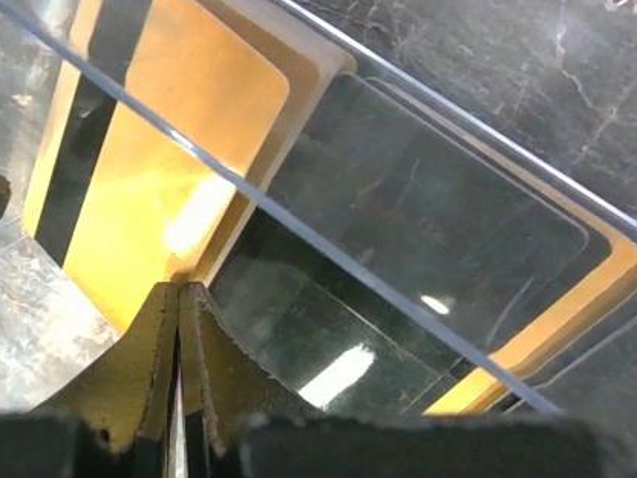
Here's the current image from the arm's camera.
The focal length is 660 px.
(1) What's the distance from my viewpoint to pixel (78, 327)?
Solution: 21.3 cm.
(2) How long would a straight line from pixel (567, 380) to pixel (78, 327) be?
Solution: 14.7 cm.
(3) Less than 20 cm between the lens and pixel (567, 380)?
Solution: Yes.
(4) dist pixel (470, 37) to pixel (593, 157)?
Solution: 3.1 cm.
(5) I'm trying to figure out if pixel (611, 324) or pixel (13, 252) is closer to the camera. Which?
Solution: Pixel (611, 324).
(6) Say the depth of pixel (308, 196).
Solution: 13.4 cm.
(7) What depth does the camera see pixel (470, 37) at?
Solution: 12.7 cm.
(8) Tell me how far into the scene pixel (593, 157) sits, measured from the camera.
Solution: 13.0 cm.
